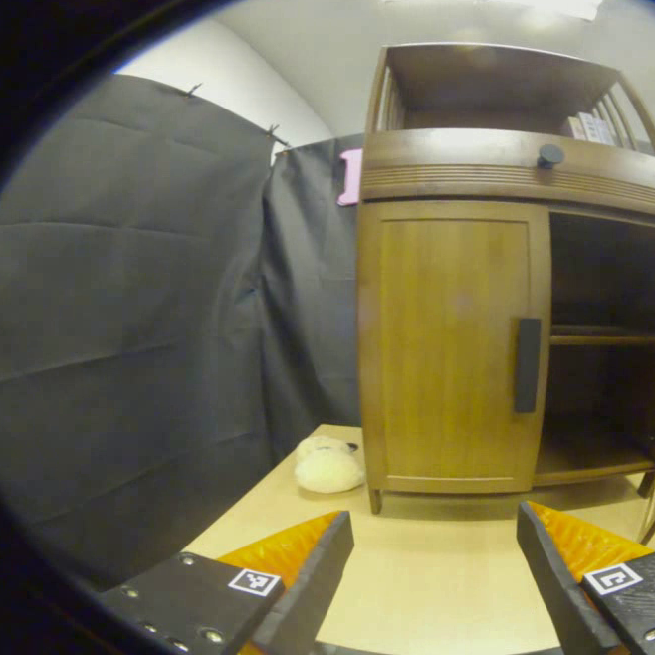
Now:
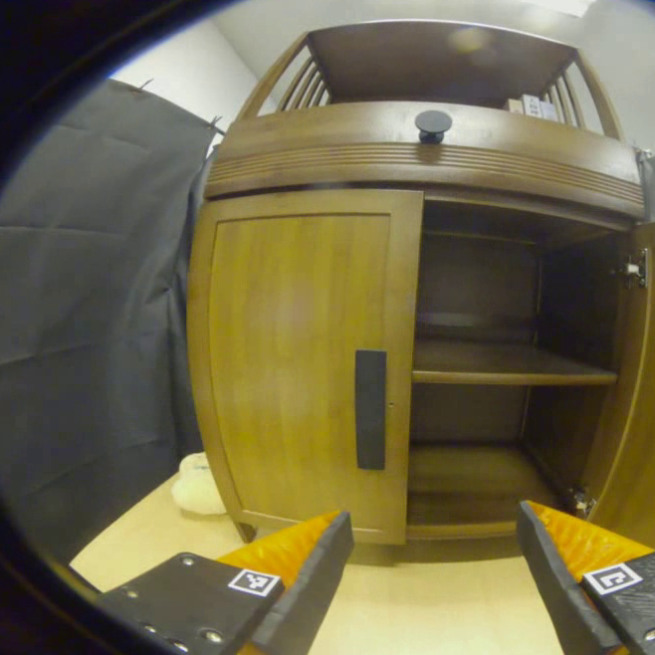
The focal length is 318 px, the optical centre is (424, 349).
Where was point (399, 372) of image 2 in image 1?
[541, 339]
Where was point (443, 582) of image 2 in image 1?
hidden
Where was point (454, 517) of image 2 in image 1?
[562, 467]
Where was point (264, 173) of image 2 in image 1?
[418, 184]
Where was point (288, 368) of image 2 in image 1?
[455, 340]
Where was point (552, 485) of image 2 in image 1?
[632, 436]
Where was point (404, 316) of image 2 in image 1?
[545, 297]
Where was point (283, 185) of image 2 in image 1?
[438, 195]
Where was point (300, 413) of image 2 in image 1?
[462, 376]
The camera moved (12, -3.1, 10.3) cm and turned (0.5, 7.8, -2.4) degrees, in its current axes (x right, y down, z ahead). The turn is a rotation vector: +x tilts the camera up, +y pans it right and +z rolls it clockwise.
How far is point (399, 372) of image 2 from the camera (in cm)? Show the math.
Match in image 1: (541, 339)
Lens distortion: too large to triangulate
Estimated depth ≈ 30.0 cm
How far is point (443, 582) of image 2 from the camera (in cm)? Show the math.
Match in image 1: hidden, so can't triangulate
Estimated depth ≈ 36.2 cm
